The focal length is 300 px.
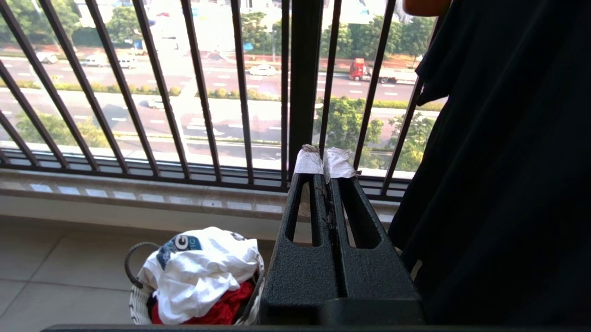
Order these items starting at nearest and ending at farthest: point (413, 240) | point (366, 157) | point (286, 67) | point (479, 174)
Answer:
point (479, 174)
point (413, 240)
point (286, 67)
point (366, 157)

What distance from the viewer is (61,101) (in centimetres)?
103.7

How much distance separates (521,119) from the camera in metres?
0.38

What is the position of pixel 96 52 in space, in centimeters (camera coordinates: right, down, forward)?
(-60.7, -34.8, 90.7)

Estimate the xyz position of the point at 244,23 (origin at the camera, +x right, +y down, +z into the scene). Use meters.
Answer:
(-0.140, -0.391, 0.816)

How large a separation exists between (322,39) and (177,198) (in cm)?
82.2

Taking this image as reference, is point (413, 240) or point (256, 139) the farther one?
point (256, 139)

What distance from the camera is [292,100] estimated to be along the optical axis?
0.96 meters

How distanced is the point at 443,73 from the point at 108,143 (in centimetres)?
113.6

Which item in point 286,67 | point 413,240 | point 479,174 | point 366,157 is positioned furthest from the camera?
point 366,157

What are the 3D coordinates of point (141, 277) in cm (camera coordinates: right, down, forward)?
(-47.3, 33.6, 91.9)

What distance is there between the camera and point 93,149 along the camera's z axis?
1.21 m

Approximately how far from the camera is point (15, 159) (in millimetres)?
1252

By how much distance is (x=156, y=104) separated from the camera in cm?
102.7

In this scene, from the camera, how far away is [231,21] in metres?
0.81

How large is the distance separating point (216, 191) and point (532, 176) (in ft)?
3.54

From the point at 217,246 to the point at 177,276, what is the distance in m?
0.13

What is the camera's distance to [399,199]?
1176 millimetres

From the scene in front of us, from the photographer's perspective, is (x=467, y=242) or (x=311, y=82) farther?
(x=311, y=82)

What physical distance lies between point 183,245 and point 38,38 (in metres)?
0.75

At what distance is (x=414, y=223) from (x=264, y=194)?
684mm

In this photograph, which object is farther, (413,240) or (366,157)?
(366,157)

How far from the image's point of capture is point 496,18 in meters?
0.40
